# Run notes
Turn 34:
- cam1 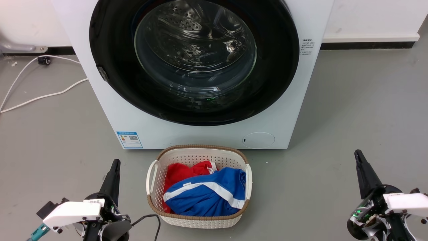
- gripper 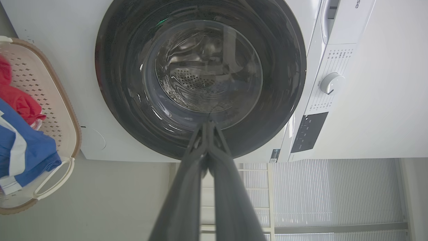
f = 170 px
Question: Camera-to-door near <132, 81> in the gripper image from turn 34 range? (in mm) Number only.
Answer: 417

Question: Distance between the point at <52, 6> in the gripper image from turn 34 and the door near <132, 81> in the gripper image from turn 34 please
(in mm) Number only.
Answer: 230

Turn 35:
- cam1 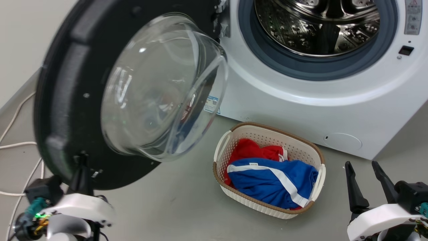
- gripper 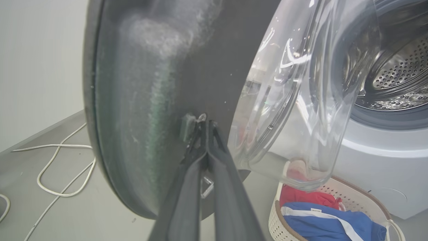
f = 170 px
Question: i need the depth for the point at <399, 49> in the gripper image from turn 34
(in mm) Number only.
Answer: 398

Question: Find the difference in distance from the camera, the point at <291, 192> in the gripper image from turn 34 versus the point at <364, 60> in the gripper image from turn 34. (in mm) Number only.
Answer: 1502

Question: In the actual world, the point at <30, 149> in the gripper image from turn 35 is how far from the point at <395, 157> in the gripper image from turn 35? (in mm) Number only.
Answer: 1360

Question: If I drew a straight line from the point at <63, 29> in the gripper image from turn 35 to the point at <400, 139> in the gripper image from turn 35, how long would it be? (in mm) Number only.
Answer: 1223

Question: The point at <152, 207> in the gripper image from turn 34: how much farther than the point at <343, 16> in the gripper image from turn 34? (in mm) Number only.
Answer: 978

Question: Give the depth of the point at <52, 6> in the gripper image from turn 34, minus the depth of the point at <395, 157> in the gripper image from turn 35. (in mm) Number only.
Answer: -109

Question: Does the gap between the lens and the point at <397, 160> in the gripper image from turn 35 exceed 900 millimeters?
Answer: no

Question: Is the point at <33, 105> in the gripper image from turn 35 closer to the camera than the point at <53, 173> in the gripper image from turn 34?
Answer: no

